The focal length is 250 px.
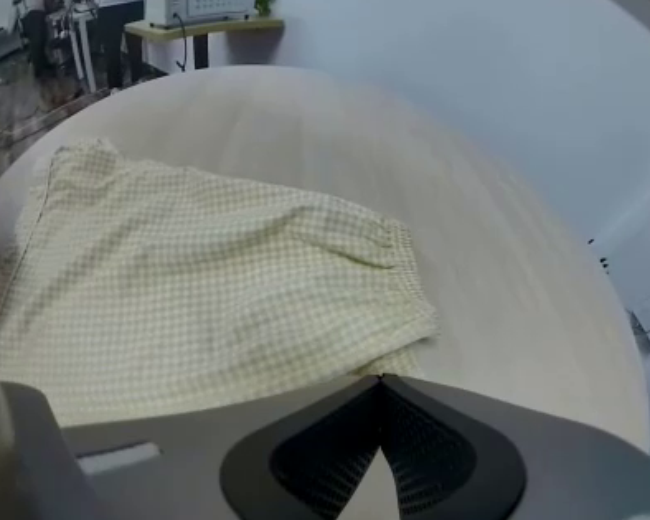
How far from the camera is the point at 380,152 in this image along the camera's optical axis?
33.5 centimetres

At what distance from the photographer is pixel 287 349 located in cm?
15.7

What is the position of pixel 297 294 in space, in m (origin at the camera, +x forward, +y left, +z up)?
(0.172, 0.019, -0.024)

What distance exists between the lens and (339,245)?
0.196m

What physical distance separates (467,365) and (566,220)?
445 millimetres

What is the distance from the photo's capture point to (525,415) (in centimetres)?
5.4

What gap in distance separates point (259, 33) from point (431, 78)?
106.2cm

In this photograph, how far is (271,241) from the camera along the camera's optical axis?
0.630ft

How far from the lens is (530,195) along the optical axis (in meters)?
0.363

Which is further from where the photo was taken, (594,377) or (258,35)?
(258,35)

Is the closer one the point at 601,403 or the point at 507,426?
the point at 507,426

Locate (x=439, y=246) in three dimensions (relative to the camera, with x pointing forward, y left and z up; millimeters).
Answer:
(245, -121, 14)

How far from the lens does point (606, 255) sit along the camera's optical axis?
0.574m

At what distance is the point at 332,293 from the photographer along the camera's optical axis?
0.174m

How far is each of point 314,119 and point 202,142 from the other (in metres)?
0.169

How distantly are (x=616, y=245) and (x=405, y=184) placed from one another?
997mm

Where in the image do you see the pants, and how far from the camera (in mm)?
[187,288], 176 mm

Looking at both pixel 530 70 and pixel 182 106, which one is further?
pixel 530 70
